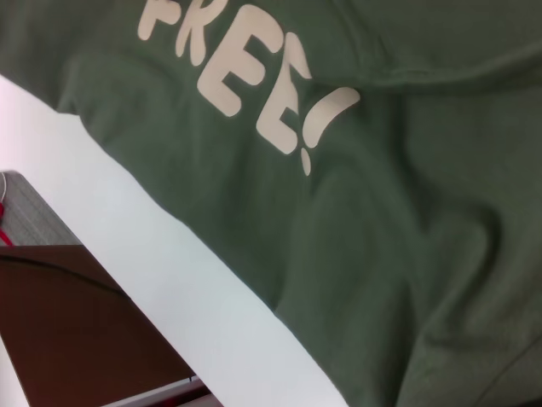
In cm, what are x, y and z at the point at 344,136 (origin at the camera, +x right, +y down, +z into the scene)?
(3.4, -3.1, 23.9)

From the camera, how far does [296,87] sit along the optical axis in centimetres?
25.9

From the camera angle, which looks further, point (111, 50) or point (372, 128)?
point (111, 50)

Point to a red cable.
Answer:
[2, 230]

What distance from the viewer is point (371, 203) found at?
0.764ft

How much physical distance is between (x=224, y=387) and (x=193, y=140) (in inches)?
5.52

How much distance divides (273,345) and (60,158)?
23.3 centimetres

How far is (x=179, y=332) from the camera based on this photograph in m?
0.31

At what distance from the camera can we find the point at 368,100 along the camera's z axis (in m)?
0.24

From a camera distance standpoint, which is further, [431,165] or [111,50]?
[111,50]

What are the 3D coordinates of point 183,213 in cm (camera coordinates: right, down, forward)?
(-5.1, 0.6, 30.2)

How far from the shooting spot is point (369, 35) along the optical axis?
9.27 inches

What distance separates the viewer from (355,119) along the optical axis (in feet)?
0.78

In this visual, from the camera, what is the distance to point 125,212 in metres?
0.34

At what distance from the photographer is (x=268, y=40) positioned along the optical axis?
0.27 meters

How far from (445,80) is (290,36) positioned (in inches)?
3.31

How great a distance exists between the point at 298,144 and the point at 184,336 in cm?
13.6
